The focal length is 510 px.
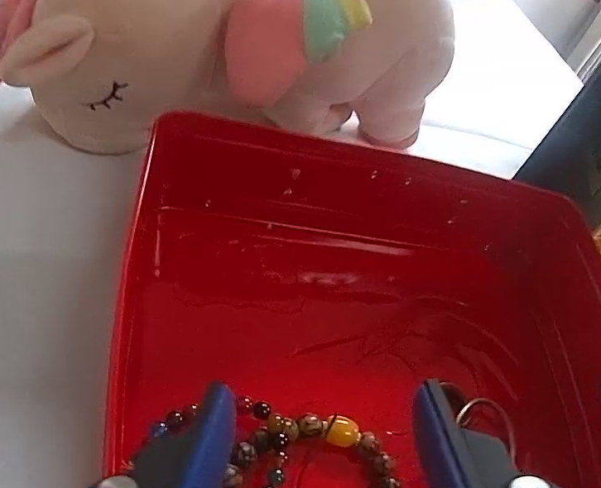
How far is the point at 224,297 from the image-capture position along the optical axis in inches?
9.79

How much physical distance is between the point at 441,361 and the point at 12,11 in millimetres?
287

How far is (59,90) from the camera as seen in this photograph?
0.732ft

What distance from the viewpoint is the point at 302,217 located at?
0.284 meters

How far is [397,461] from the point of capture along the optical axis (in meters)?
0.220

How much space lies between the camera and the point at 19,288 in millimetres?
214

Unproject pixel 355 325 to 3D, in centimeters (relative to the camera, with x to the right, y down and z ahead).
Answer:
(2.9, 4.2, 26.2)

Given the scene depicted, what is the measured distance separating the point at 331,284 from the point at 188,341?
8.6cm

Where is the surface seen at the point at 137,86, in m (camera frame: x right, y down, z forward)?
(-0.078, -0.076, 0.227)

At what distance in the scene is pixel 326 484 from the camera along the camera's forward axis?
0.662 ft

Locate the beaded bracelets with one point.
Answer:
[312,486]

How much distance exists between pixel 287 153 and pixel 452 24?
0.519 ft

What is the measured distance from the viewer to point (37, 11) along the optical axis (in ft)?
0.626

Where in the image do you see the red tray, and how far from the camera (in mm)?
(321, 224), 289 mm

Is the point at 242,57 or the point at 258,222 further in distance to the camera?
the point at 258,222

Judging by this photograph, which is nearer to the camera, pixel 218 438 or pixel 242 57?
pixel 218 438

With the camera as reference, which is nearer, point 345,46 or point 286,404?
point 286,404

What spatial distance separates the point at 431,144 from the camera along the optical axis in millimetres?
400

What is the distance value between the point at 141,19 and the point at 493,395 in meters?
0.263
